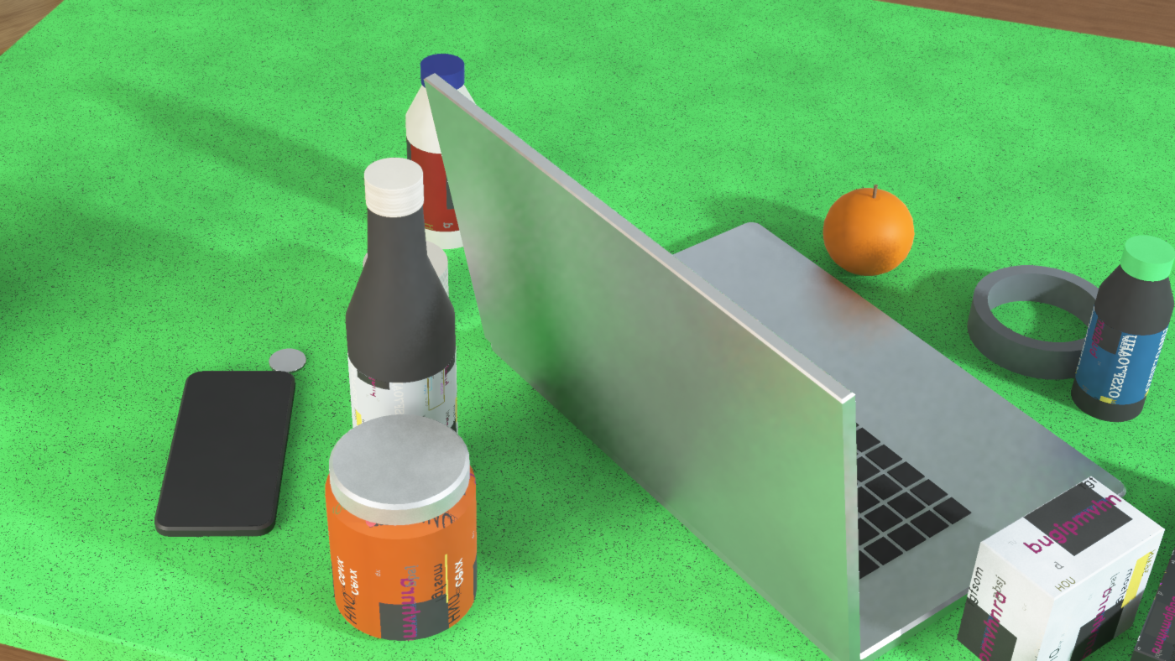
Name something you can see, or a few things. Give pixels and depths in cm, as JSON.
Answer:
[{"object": "box", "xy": [1060, 578], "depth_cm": 87.9}, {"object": "bottle", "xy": [1125, 332], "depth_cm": 105.3}]

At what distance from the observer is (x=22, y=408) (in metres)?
1.074

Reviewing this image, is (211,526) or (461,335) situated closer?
(211,526)

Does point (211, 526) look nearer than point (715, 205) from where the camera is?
Yes

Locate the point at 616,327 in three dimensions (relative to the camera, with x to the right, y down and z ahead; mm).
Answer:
(16, -2, 938)

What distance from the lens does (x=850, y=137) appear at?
1357 millimetres

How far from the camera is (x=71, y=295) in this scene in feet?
3.826

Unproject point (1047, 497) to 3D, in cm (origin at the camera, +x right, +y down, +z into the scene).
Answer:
(27.5, 10.0, 102.2)

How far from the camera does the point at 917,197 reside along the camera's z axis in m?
1.293

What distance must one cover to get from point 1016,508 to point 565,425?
0.280 metres

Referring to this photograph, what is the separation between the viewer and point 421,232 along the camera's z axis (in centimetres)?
89.5

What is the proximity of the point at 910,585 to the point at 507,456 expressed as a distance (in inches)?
10.13

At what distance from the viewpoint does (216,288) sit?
1.177m

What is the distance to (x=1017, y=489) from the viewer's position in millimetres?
1027

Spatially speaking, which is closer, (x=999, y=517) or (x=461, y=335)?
(x=999, y=517)

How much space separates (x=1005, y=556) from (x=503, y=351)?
0.368 meters

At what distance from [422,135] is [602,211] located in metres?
0.320

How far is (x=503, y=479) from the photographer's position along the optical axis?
1.037m
